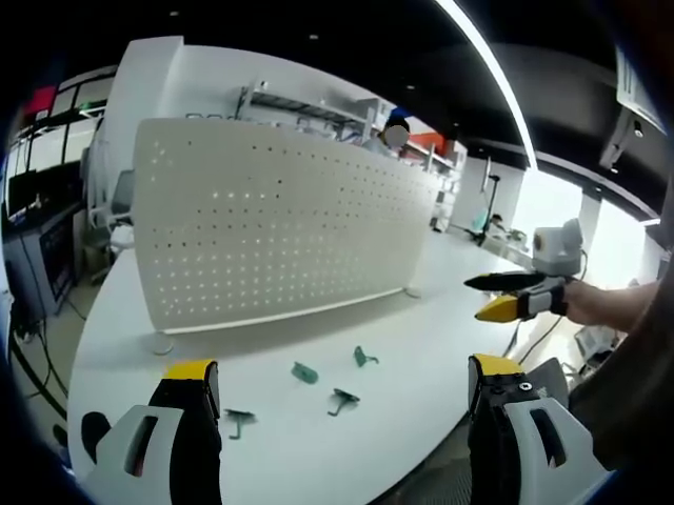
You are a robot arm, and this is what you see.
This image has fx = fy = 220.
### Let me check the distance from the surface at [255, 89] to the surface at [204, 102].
Looks like 78.2 centimetres.

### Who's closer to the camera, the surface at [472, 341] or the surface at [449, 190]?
The surface at [472, 341] sits closer.

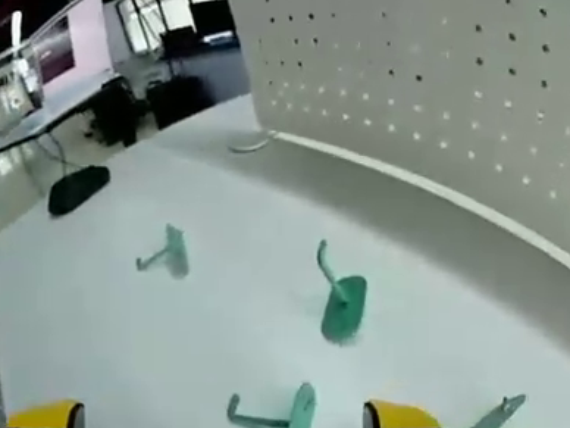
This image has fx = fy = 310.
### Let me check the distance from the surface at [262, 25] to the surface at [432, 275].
Looks like 29.4 centimetres.

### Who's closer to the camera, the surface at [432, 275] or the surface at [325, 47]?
The surface at [432, 275] sits closer.

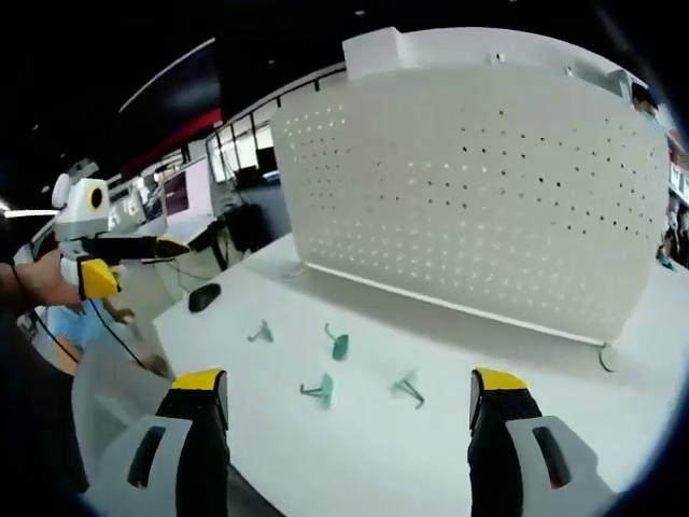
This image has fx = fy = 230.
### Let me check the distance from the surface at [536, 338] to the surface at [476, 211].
Looks like 22.7 centimetres.

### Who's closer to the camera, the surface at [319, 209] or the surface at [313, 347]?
The surface at [313, 347] sits closer.

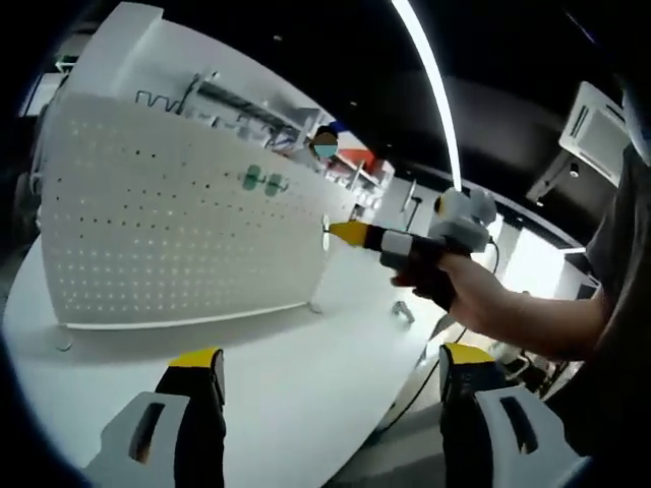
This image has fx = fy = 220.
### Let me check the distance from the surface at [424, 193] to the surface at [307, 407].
Looks like 591.6 centimetres.

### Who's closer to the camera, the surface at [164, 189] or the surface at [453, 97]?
The surface at [164, 189] sits closer.

